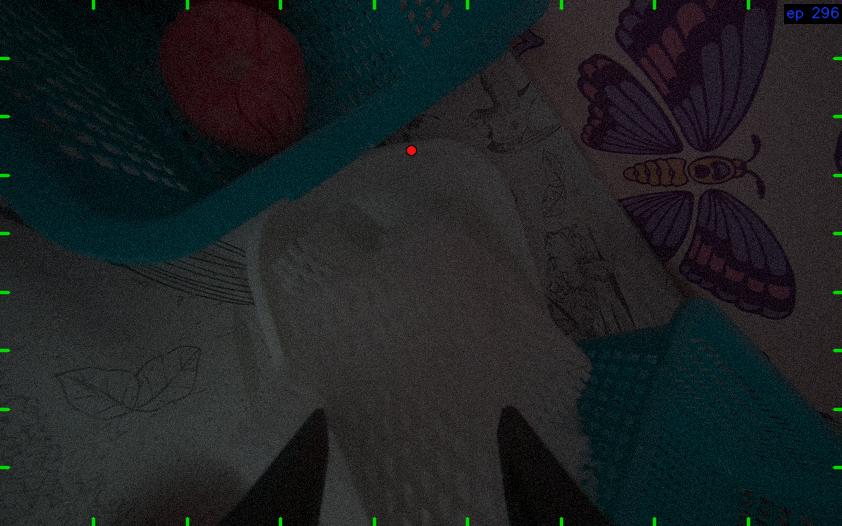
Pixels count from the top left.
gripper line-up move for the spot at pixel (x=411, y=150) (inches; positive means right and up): [-0.1, +2.5]
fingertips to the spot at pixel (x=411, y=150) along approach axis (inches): 4.8
